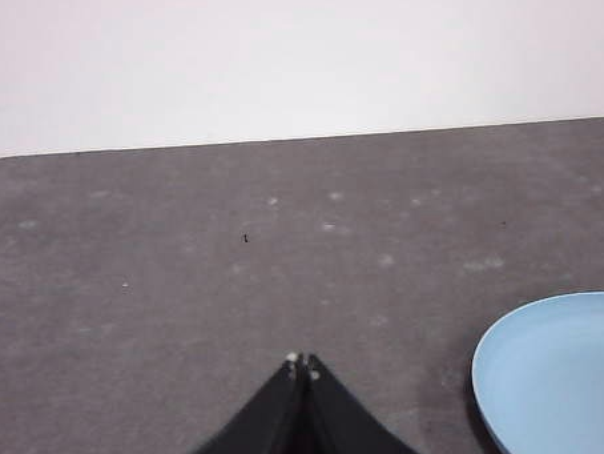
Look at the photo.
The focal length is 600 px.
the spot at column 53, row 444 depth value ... 32 cm
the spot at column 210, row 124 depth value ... 78 cm
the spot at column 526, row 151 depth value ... 72 cm
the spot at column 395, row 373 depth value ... 37 cm
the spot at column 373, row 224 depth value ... 56 cm
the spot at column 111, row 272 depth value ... 50 cm
